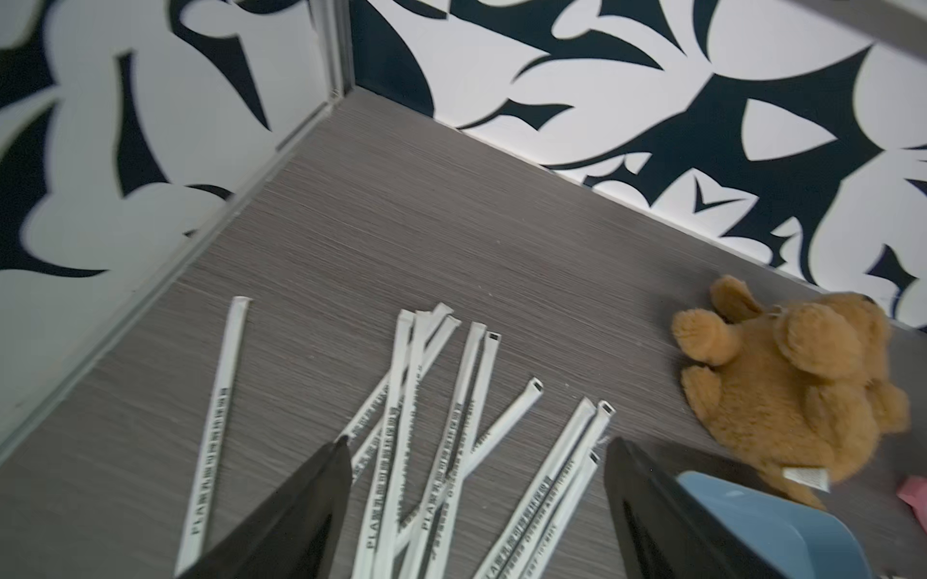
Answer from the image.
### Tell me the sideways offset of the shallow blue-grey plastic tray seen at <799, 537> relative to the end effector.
right 30.6 cm

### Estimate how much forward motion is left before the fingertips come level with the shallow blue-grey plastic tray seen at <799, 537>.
10.4 cm

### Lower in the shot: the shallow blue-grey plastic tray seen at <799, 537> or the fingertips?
the shallow blue-grey plastic tray seen at <799, 537>

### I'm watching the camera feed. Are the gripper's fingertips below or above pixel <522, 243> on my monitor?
below

